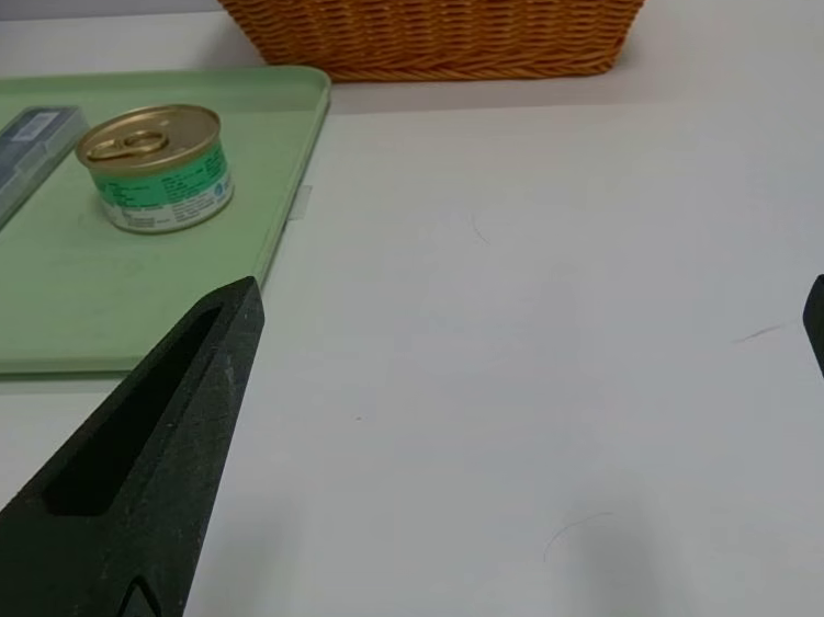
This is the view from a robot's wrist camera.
The real width of the can is roughly 5.8 cm.
From the can seen at (x=156, y=167) to the tray seen at (x=36, y=304) it is 7.7 cm.
The distance from the camera to the tray comes out to 30.0 cm.
The distance from the camera to the can is 31.2 cm.
